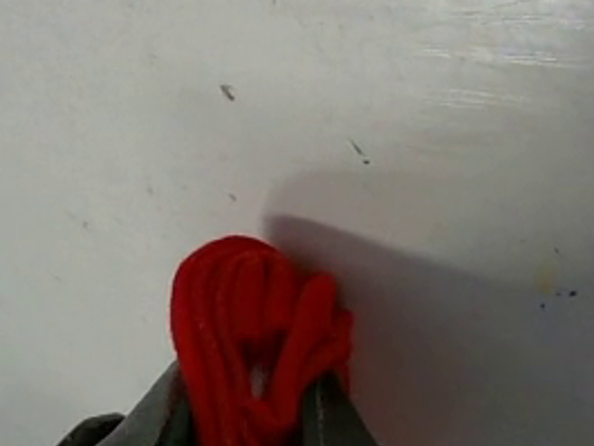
farther from camera (the point at (x=532, y=72) vs the point at (x=149, y=314)):
the point at (x=149, y=314)
range the point at (x=400, y=115) to the point at (x=276, y=368):
4.3 cm
depth at the point at (x=456, y=299):
13.5 cm
true distance the point at (x=476, y=429) to the point at (x=126, y=90):
8.6 cm
